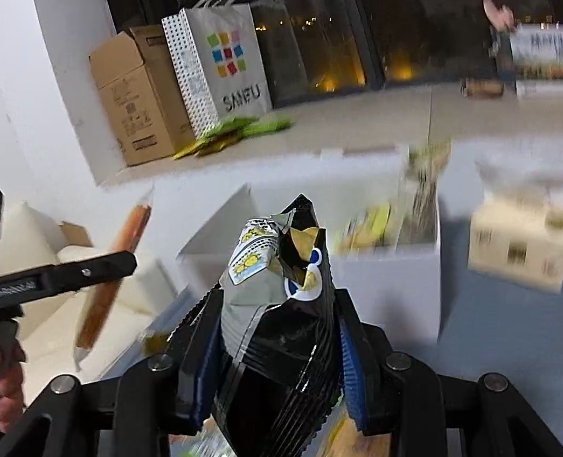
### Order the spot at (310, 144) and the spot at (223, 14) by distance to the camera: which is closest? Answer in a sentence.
That would be the spot at (310, 144).

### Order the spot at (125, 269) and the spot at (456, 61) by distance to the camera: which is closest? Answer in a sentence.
That would be the spot at (125, 269).

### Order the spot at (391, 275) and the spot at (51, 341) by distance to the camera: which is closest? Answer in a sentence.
That would be the spot at (391, 275).

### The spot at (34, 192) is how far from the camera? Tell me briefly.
Roughly 111.7 cm from the viewpoint.

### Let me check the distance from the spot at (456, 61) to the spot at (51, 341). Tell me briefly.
About 153.4 cm, straight-line.

